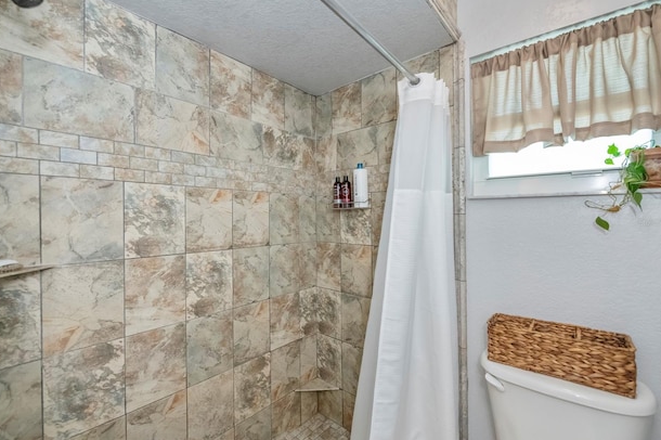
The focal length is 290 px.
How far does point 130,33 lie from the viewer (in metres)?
1.09

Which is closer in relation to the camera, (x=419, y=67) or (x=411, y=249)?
(x=411, y=249)

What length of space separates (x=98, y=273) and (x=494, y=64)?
1.75 m

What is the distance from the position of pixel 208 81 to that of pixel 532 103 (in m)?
1.38

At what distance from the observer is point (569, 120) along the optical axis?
1.05 meters

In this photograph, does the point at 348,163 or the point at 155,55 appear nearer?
the point at 155,55

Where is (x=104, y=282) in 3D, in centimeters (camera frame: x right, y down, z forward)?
(-81, 22, 102)

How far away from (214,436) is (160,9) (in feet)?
5.88

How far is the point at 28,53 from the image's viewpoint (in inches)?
35.2

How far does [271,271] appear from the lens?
5.12 feet

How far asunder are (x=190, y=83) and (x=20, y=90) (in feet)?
1.77

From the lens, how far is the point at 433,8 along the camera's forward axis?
1094 millimetres

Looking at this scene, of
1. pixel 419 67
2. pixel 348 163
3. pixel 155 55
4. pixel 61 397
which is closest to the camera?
pixel 61 397

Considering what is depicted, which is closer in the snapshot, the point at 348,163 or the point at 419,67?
the point at 419,67

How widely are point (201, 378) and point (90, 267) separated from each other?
0.66 m

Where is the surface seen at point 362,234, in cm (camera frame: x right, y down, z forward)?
(18, 8, 161)

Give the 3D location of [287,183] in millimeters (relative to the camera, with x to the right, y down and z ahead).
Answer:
(-246, -208, 1653)

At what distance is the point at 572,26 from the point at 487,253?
90cm

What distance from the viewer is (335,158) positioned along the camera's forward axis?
175 cm

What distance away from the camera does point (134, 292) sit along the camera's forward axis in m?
1.09

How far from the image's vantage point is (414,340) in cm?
121

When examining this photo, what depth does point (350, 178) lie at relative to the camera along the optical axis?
1.68 m

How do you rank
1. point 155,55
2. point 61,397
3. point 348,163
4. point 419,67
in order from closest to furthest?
point 61,397, point 155,55, point 419,67, point 348,163
